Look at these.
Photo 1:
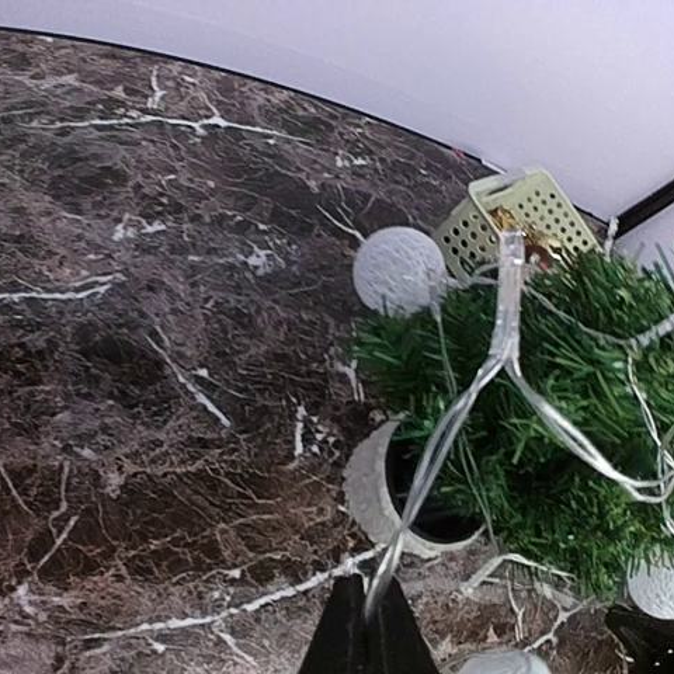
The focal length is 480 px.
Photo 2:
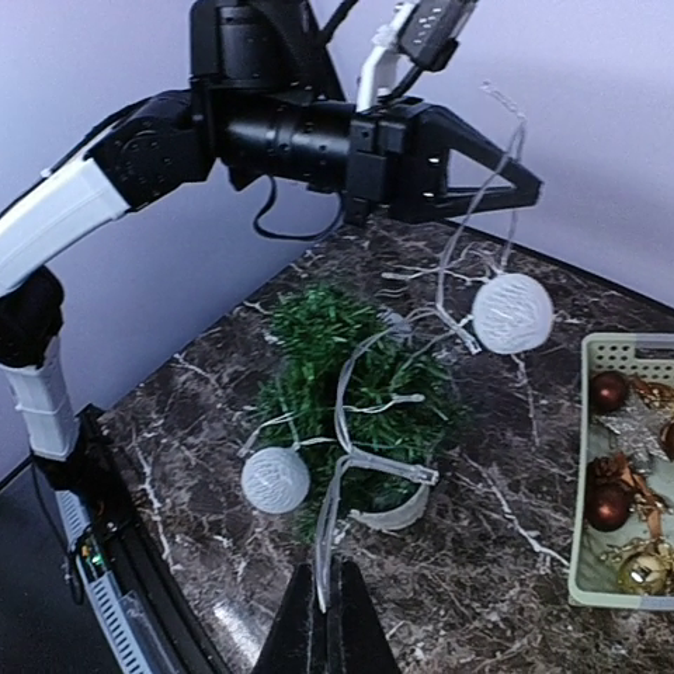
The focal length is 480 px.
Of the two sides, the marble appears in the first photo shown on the left.
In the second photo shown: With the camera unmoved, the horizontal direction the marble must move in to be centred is left.
